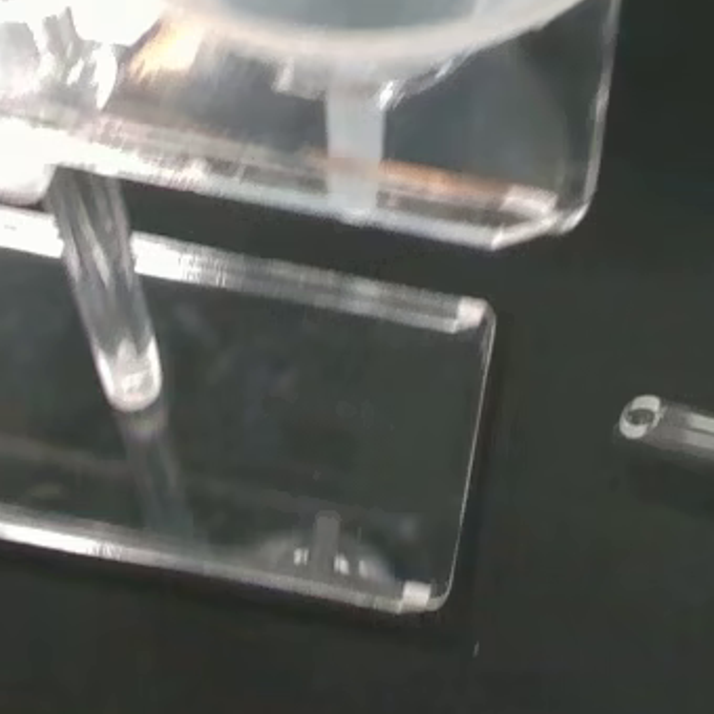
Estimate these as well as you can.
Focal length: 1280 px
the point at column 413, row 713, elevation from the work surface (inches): 0
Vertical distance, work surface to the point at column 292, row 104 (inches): 7
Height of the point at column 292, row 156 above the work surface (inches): 7
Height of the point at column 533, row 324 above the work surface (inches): 0
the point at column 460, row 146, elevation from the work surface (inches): 7
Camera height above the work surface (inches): 13
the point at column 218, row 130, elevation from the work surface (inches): 7
